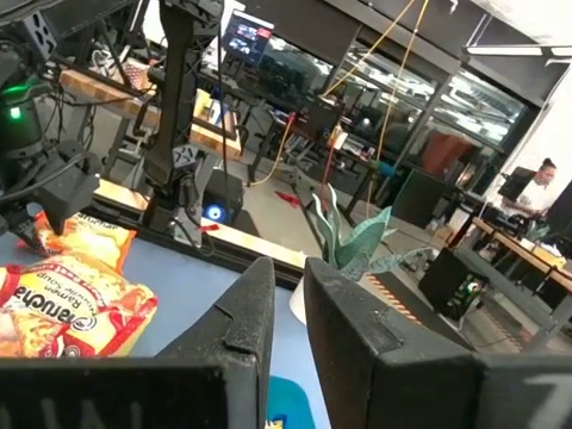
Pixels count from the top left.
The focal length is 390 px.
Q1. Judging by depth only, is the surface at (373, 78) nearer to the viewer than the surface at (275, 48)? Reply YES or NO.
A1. NO

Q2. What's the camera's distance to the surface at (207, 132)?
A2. It's roughly 1.43 metres from the lens.

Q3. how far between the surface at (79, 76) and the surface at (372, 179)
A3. Around 3.78 metres, point to point.

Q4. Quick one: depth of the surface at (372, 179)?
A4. The surface at (372, 179) sits about 4.72 metres away.

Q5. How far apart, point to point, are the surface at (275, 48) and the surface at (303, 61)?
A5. Approximately 0.31 metres.

